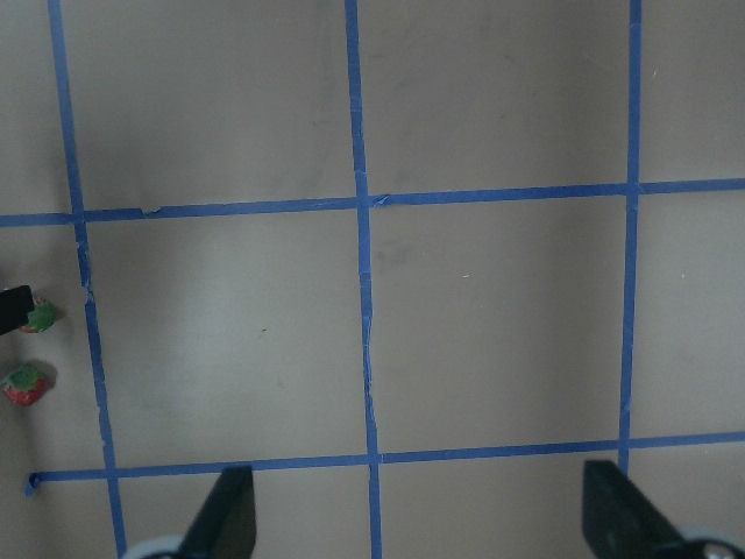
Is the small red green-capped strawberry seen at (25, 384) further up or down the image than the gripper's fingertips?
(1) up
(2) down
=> (1)
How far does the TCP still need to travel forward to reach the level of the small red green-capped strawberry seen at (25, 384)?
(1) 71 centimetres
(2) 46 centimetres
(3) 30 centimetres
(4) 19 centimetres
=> (3)
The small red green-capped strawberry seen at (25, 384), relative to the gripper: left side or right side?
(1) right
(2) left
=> (2)
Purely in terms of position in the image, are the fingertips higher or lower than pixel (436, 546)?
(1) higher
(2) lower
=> (1)
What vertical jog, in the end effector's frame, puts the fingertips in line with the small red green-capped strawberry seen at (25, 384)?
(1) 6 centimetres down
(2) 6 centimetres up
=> (1)
